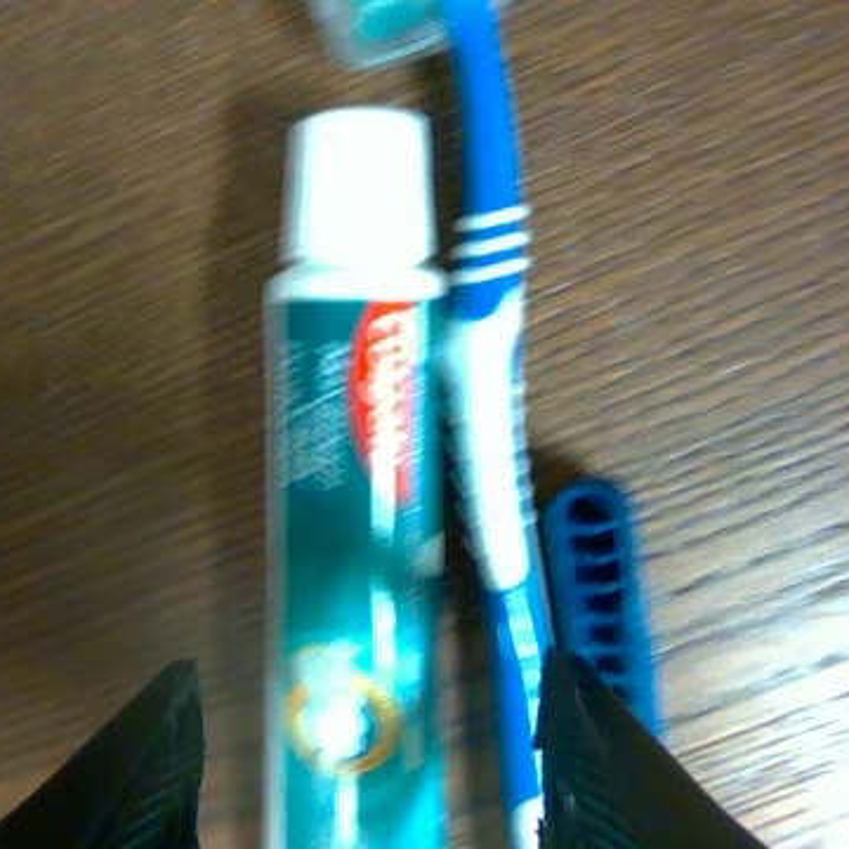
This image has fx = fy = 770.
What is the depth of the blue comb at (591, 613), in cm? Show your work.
True size ≈ 1.2 cm
Edge pixels: (556, 618), (644, 606)
Size in the image = √((644 - 556)² + (618 - 606)²) = 89 px
Depth = focal length · true size / size in the image = 770 · 1.2 / 89 = 10.4 cm
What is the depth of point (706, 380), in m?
0.114
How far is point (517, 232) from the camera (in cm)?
10.4
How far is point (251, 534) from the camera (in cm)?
11.9
